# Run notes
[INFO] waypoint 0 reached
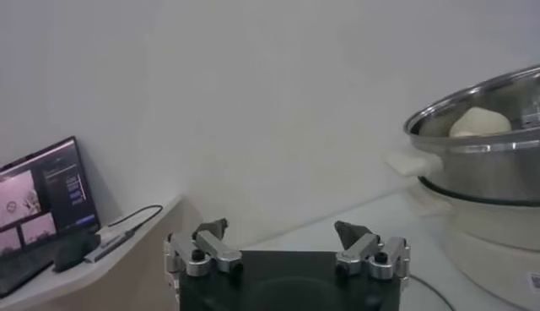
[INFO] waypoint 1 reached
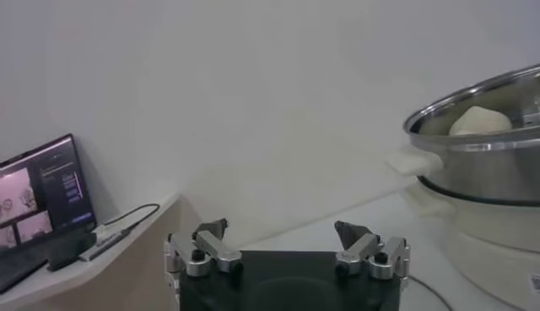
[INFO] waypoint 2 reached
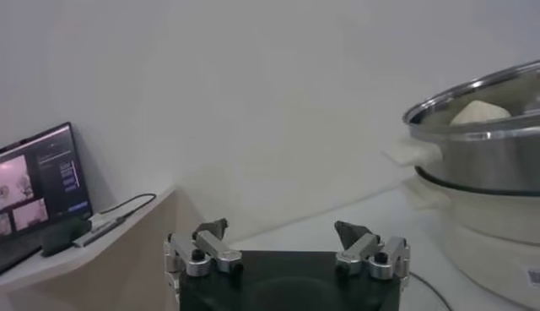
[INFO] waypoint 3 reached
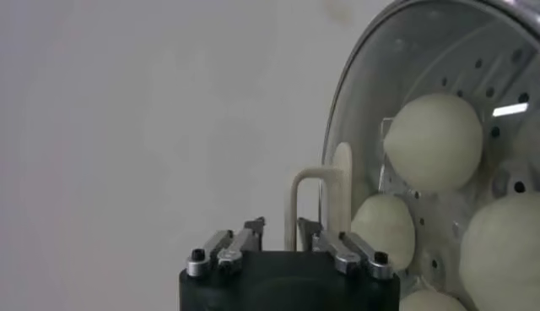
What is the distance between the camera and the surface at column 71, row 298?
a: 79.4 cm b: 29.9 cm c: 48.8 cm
c
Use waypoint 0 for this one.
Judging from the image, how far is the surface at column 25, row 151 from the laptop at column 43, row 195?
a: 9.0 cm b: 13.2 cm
b
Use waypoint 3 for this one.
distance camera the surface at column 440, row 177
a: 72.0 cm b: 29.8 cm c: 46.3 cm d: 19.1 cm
d
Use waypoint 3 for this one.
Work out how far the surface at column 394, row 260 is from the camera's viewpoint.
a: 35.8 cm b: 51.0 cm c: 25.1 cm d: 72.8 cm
c
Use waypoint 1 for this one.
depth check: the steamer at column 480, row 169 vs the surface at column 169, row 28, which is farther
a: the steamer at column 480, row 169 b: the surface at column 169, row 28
b
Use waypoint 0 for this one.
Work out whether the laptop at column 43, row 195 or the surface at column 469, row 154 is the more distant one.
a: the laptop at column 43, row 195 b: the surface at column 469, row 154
a
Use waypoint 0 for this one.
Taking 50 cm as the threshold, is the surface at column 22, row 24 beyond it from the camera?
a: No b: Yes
b
